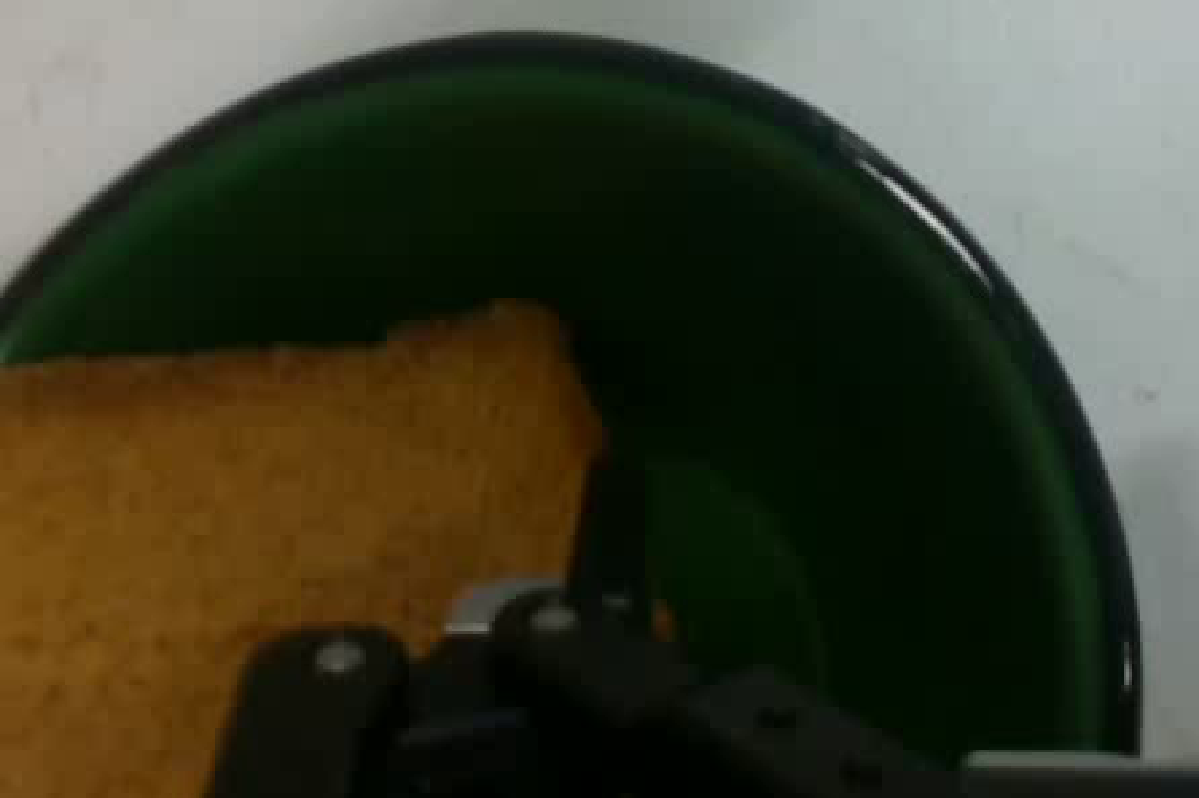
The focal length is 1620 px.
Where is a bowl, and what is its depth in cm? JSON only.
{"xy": [883, 519], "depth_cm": 24.6}
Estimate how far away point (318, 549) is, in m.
0.199
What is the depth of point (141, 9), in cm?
28.5
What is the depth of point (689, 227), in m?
0.239
